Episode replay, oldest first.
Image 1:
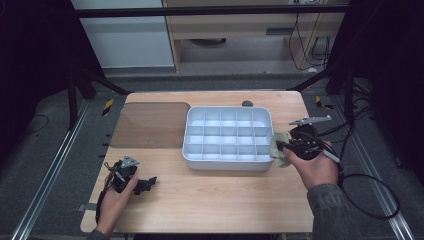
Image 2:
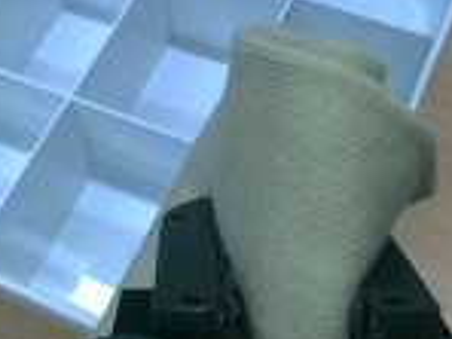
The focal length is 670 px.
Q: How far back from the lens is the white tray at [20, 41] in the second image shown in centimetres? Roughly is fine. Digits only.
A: 32
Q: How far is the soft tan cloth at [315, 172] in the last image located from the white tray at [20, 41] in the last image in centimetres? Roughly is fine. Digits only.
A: 27
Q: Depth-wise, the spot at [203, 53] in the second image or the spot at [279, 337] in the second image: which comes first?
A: spot at [279, 337] in the second image
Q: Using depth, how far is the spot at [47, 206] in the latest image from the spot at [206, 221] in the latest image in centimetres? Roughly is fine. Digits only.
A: 19
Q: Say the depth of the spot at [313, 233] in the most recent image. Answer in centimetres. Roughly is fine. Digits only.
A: 8
